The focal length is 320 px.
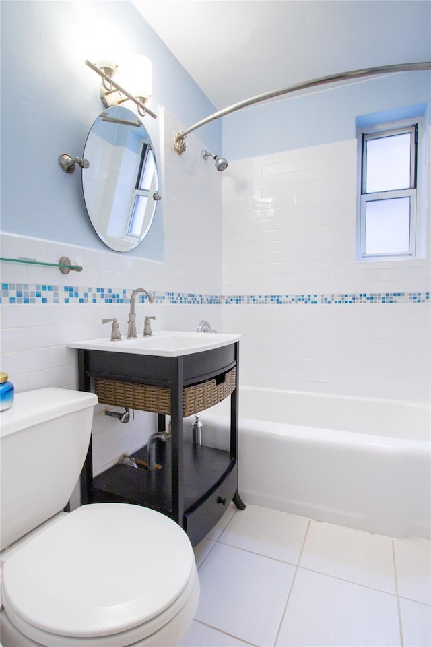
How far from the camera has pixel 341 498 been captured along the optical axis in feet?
4.85

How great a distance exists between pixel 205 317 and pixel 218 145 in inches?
55.4

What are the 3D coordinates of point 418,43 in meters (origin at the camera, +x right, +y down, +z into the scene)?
(1.21, -1.66, 1.88)

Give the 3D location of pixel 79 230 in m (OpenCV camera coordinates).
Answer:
(-0.56, -0.38, 1.29)

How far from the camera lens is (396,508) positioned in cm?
140

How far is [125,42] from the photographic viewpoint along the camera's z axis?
156cm

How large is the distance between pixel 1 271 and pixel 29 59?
74 cm

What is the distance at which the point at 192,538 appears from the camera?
3.82 feet

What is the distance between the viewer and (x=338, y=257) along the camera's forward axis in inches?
90.4

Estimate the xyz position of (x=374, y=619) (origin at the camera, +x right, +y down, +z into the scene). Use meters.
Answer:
(0.53, 0.97, 1.04)

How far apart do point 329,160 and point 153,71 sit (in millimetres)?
1303

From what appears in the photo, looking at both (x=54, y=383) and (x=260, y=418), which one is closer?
(x=54, y=383)

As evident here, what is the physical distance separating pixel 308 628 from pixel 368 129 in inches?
114

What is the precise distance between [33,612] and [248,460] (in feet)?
3.83

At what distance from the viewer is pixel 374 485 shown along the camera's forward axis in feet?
4.65

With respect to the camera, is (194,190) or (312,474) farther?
(194,190)

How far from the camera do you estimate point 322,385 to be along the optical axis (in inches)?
93.0

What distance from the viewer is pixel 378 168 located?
239cm

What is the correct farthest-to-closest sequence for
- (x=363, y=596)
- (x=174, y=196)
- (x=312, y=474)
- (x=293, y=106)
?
(x=293, y=106), (x=174, y=196), (x=312, y=474), (x=363, y=596)

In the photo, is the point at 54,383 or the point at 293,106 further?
the point at 293,106

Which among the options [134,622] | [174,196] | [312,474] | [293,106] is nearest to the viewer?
[134,622]

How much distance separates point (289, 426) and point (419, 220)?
1.77 metres

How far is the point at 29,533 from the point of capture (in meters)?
0.89
